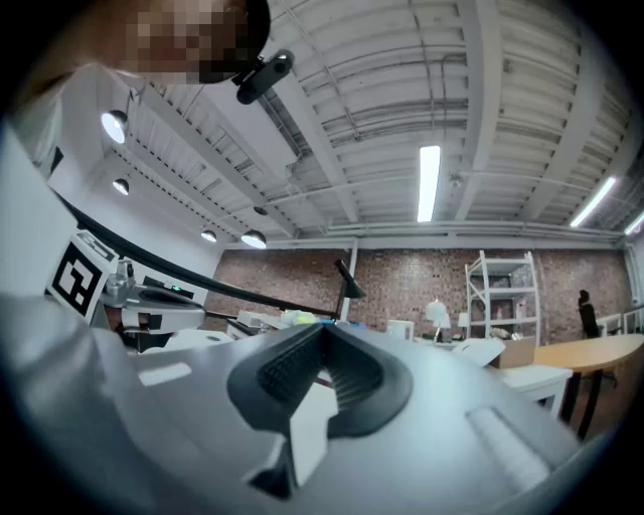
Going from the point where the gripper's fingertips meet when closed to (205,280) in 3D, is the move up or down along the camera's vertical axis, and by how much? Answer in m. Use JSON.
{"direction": "down", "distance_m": 0.140}

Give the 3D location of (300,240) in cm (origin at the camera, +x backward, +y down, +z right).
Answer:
(-386.9, -26.3, -60.1)

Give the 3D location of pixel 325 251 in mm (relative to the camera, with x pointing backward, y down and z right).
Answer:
(-3555, 21, 43)

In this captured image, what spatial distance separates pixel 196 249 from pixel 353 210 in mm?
5659

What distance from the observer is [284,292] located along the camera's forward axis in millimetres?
3584

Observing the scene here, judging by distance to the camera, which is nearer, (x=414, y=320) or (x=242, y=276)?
(x=414, y=320)

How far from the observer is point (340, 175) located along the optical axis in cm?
209.4

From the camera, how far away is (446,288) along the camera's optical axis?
6.947ft

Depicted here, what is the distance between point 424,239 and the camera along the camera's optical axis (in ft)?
8.59

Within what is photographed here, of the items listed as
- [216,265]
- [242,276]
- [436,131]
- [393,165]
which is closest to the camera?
[436,131]

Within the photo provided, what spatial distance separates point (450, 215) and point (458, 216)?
26.8cm

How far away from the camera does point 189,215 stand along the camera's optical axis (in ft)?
14.30

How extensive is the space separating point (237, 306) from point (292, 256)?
2332 mm

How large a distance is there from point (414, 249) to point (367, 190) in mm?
1420

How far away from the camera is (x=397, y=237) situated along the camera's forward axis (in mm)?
2881

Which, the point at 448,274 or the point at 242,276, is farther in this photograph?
the point at 242,276

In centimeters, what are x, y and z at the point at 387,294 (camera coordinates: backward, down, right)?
(-254.1, 77.3, 114.7)

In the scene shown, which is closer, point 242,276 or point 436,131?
point 436,131

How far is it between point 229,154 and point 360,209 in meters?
2.71

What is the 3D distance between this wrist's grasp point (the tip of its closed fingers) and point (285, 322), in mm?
830

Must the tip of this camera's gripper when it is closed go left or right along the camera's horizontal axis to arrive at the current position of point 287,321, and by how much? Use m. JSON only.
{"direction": "left", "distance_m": 0.204}

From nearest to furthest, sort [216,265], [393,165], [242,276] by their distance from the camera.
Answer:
[393,165] < [242,276] < [216,265]

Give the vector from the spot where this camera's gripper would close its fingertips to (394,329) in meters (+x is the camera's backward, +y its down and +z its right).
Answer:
(-0.878, 0.524, 0.531)

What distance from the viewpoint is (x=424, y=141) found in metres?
1.42

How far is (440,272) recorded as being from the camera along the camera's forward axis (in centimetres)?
226.6

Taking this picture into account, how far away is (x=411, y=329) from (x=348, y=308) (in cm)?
188.4

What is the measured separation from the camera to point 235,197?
3.42 m
